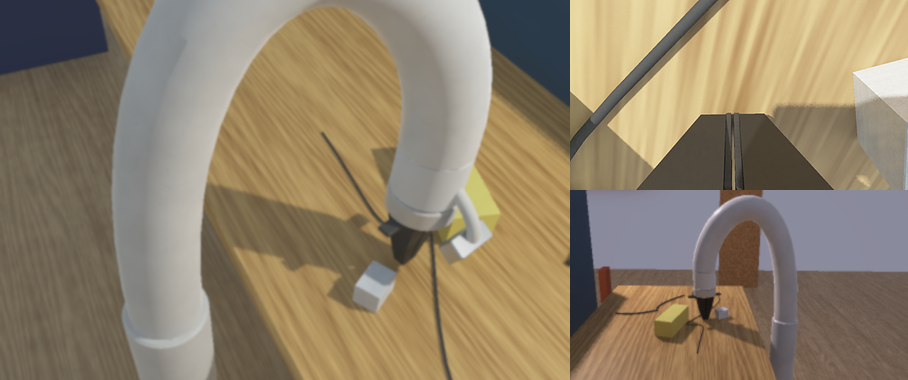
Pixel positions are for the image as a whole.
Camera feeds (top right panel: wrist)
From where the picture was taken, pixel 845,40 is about 8.2 centimetres away.
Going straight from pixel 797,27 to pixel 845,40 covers 1.6 centimetres.
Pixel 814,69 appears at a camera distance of 8.6 centimetres.
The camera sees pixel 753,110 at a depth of 9.2 centimetres.
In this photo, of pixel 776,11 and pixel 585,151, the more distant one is pixel 585,151.
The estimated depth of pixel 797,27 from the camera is 7.9 centimetres.
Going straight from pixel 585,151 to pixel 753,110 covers 6.3 centimetres.
